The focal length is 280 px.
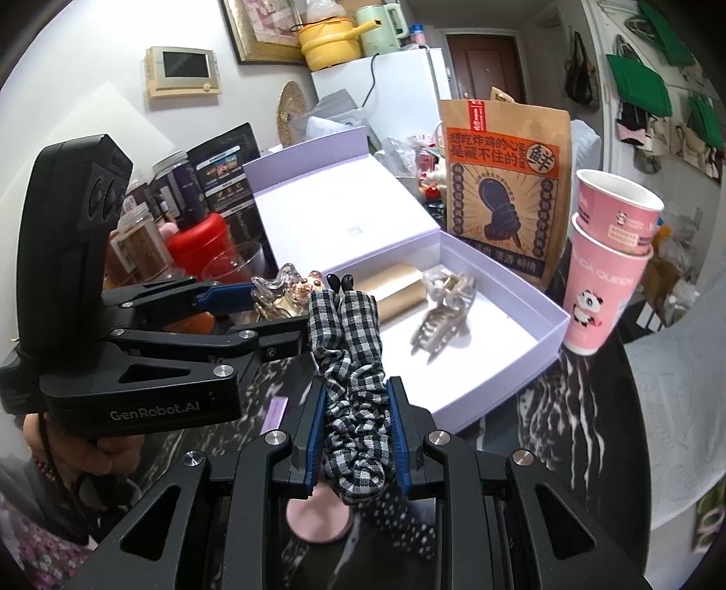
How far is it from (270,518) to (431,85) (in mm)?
1131

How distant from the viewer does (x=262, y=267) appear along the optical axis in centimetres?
32.4

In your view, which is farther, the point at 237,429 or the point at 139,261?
the point at 139,261

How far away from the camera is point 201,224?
348 mm

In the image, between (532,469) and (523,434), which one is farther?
(523,434)

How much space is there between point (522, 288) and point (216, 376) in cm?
28.3

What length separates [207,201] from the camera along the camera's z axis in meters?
0.412

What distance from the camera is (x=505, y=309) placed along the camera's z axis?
0.293m

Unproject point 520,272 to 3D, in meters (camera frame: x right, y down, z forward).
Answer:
(0.207, -0.048, 0.311)

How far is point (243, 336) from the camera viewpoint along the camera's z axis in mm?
104

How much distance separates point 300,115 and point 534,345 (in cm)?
84.6

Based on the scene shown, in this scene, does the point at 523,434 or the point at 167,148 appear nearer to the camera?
the point at 523,434

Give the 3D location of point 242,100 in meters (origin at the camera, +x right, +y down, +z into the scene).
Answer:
(-0.349, -0.632, 0.617)

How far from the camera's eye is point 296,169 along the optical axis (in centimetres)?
42.5

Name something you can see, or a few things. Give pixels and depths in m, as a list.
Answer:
- dark marbled table (567, 436): 0.174 m
- black-and-white checked scrunchie (352, 363): 0.112 m

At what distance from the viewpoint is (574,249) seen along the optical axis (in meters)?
0.190

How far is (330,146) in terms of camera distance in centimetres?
42.1

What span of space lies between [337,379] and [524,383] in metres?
0.207
